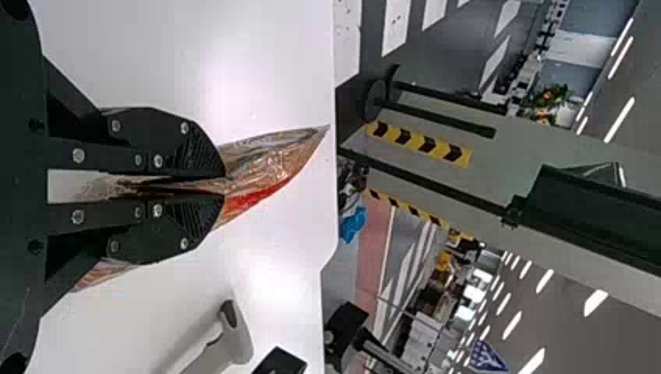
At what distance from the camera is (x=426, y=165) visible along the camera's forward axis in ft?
8.306

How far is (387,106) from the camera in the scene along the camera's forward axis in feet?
8.031

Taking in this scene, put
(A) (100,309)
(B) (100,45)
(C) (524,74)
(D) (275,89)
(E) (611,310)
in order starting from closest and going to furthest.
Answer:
(B) (100,45) → (A) (100,309) → (D) (275,89) → (E) (611,310) → (C) (524,74)

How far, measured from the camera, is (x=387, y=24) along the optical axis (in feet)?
7.484

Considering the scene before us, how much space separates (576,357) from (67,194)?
20.887ft

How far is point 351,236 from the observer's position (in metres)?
3.016

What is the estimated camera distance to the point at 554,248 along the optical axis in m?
2.278

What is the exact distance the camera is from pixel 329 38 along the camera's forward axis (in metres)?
0.522

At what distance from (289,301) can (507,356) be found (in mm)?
8587

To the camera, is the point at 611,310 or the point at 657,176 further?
the point at 611,310

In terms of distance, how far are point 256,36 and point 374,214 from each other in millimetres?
3519

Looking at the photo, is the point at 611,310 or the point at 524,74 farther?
the point at 524,74

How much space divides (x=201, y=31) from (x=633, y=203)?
1640mm

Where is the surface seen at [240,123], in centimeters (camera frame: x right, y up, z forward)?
(-11.4, 7.8, 43.0)

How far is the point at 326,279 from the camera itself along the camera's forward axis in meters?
3.115

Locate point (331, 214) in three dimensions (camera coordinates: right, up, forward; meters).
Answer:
(0.001, -0.066, 0.777)

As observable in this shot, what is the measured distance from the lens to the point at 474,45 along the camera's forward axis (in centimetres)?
479.7

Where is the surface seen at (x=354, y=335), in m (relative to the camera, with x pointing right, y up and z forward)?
(0.248, -1.559, 3.488)

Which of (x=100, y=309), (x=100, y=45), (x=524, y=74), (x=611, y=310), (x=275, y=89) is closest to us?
(x=100, y=45)

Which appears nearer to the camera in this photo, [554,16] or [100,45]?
[100,45]

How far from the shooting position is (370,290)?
501.7cm

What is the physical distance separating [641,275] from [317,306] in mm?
2233

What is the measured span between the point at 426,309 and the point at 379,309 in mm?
5482
